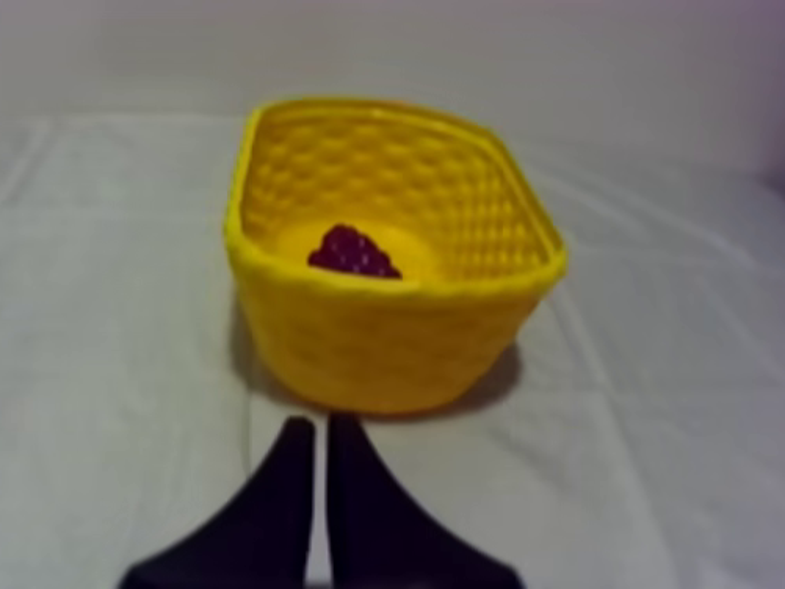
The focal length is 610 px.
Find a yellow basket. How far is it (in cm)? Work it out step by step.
Pixel: (376, 343)
Opposite edges: (227, 238), (556, 279)
Apparent size = √((556 - 227)² + (279 - 238)²) = 332 px
True size ≈ 16.2 cm
Depth = focal length · true size / apparent size = 610 · 16.2 / 332 = 29.8 cm
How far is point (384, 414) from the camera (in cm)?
35.1
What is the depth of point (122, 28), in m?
0.567
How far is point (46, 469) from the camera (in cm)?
29.3
